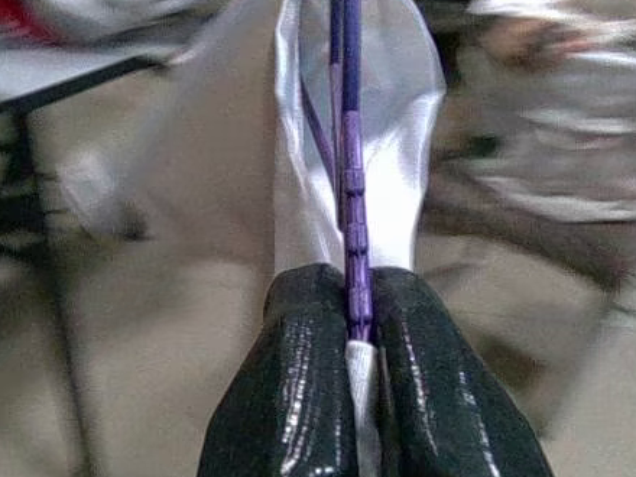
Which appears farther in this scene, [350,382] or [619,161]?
[619,161]

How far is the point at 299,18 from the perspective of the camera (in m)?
0.14

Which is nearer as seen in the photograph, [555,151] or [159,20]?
[159,20]

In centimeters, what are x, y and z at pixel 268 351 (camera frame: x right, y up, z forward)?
(-0.6, -1.3, 6.8)

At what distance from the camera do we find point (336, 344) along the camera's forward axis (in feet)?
0.23

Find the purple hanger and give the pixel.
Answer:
(344, 104)

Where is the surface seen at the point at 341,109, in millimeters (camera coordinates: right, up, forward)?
(5, 28, 129)

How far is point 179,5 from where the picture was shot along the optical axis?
62.2 cm

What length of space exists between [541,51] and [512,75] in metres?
0.06

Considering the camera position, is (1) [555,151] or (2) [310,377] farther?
(1) [555,151]

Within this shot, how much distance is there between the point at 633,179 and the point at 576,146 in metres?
0.11

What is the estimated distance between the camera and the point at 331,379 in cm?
6.6

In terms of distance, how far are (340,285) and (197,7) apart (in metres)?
0.62

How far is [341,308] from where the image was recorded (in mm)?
84

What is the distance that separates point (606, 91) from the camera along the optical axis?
0.85 m

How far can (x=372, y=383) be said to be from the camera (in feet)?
0.24

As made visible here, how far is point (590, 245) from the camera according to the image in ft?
2.91
